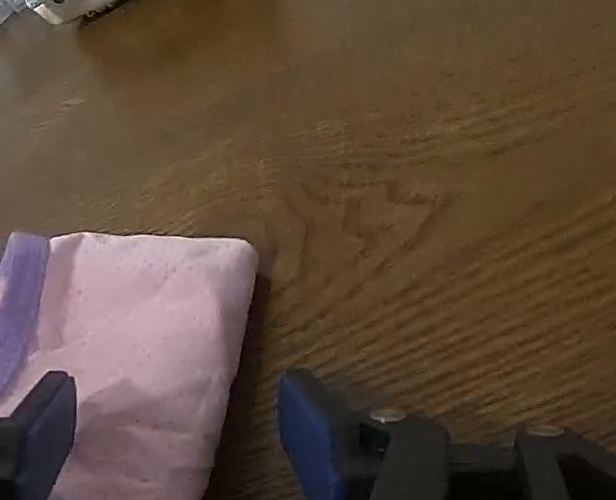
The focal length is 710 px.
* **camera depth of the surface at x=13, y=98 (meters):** 0.46
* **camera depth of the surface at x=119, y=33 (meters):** 0.44
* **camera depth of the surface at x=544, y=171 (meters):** 0.19
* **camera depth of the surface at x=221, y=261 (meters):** 0.18
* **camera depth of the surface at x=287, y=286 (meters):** 0.21
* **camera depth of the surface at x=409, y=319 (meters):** 0.18
